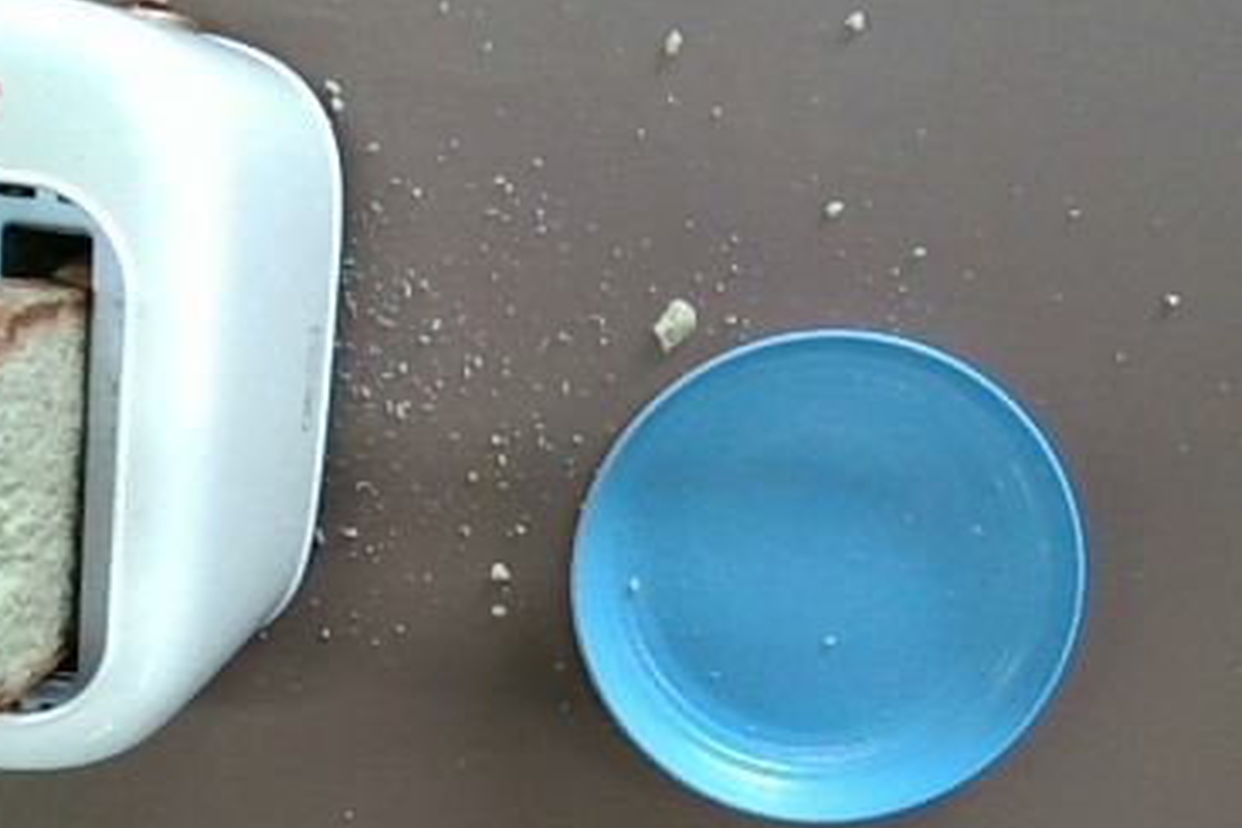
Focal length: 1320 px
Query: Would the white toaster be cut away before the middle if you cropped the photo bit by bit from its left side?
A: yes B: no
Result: A: yes
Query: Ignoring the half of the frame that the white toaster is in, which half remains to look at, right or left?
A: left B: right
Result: B: right
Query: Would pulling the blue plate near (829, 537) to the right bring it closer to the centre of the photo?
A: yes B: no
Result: B: no
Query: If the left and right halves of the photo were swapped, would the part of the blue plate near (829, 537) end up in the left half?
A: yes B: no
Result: A: yes
